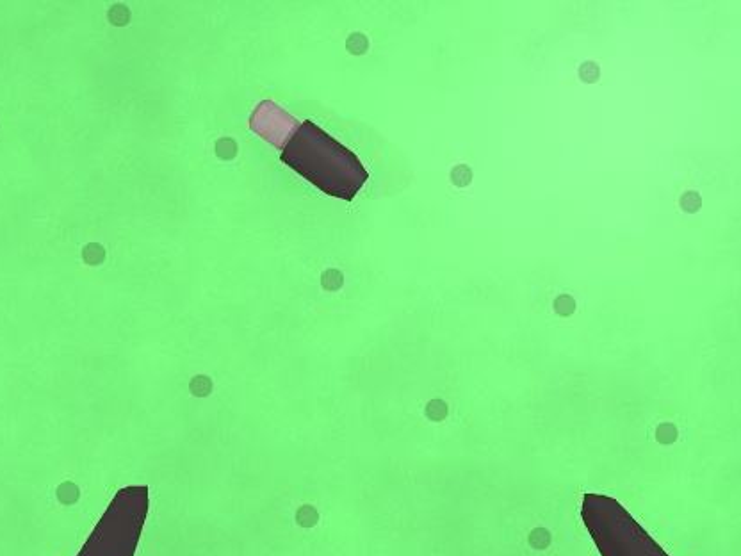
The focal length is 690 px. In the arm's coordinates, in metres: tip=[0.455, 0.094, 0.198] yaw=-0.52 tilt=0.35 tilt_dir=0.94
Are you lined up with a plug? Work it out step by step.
Plug: at (309, 150)
Where the gripper would land: (321, 409)
Gap right in the picture ≈ -0.006 m
Gap up in the picture ≈ 0.076 m
Picture right, in the arm's axes = (cos(yaw), sin(yaw)) = (cos(-0.52), sin(-0.52)) = (0.868, -0.497)
Picture up, in the arm's axes = (-sin(yaw), cos(yaw)) = (0.497, 0.868)
Move = gap right × picture right + gap up × picture up = -0.006 × (0.868, -0.497) + 0.076 × (0.497, 0.868) = (0.033, 0.069) m
New position = tip + move = (0.455, 0.094) + (0.033, 0.069) = (0.488, 0.163) m
Distance to move = √(0.033² + 0.069²) = 0.076 m
Lined up (within 0.02 m)? 0.076 ≥ 0.02, so no
